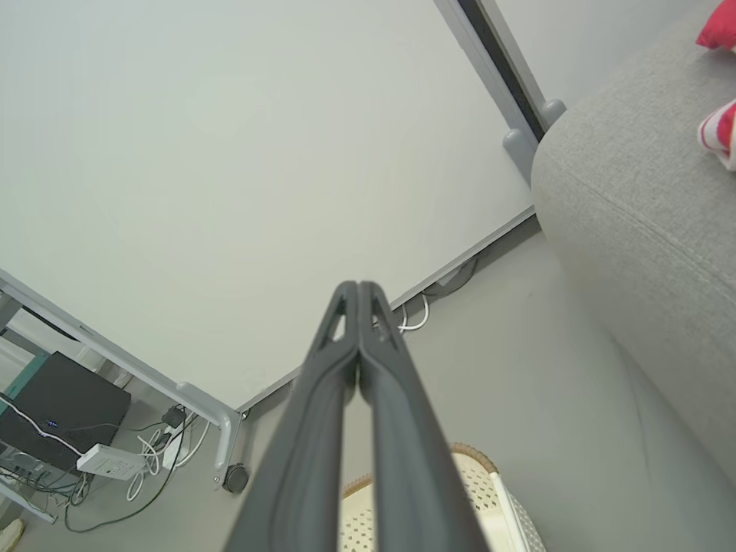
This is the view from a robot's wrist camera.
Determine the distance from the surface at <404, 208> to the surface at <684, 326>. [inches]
22.0
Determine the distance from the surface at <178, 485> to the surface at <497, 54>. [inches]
54.5
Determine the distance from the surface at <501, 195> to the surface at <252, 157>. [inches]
19.1
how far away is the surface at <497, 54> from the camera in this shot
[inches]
24.5
